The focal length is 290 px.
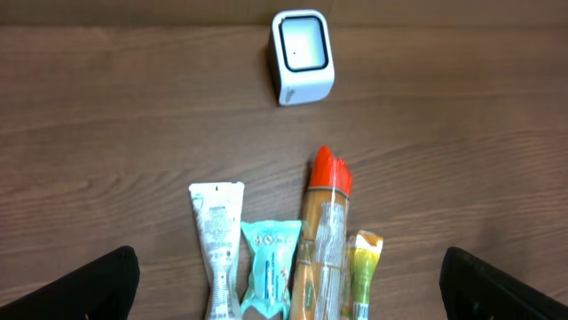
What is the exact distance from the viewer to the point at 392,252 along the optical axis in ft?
1.48

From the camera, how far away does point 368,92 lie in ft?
1.75

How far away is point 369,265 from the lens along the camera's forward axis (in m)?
0.38

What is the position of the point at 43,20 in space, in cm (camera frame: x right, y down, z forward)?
(-37.6, -21.9, 44.3)

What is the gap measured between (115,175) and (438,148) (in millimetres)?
538

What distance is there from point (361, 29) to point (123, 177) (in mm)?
506

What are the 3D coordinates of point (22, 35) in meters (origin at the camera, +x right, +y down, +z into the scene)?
(-0.402, -0.193, 0.438)

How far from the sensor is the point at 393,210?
1.552ft

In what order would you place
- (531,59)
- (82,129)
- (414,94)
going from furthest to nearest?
(531,59) → (414,94) → (82,129)

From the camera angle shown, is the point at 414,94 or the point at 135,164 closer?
the point at 135,164

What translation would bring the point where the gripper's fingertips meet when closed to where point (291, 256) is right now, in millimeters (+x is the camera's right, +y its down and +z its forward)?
(10, 96, 296)

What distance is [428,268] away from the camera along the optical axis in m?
0.46

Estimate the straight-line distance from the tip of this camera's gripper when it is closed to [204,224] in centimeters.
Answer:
30.7

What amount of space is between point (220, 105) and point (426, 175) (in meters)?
0.37

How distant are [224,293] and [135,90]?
1.084 feet

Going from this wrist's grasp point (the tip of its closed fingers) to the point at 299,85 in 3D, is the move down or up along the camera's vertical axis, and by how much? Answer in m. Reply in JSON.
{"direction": "up", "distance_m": 0.149}

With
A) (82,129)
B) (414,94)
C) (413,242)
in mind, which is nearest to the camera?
(82,129)

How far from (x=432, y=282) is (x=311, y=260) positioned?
21.8cm

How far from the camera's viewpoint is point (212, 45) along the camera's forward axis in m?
0.50

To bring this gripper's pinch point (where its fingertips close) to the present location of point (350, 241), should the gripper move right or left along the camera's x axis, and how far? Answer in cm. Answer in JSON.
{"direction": "right", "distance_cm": 9.2}

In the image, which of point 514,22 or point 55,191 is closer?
point 55,191

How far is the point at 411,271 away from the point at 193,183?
362mm

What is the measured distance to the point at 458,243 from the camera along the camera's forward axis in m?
0.48

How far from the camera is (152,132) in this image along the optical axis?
1.421 ft

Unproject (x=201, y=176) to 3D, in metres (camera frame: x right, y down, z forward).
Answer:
(-0.125, 0.023, 0.428)

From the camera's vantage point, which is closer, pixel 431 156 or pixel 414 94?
pixel 431 156

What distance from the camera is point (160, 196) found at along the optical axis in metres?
0.41
